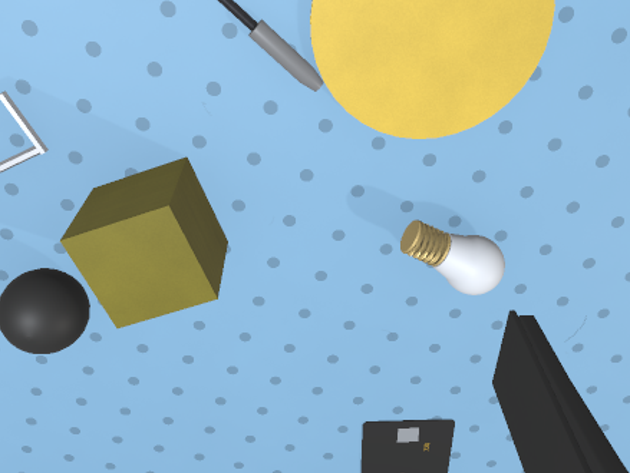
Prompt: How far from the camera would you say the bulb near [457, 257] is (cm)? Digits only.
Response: 27.4

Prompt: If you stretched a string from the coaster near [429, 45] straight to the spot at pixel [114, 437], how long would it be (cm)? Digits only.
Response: 27.7

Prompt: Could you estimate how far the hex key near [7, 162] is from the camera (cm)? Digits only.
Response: 26.5

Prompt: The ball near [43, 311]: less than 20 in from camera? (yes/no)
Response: Yes.

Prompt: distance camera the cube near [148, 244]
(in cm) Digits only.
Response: 23.9

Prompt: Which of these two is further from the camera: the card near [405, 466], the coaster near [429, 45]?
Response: card

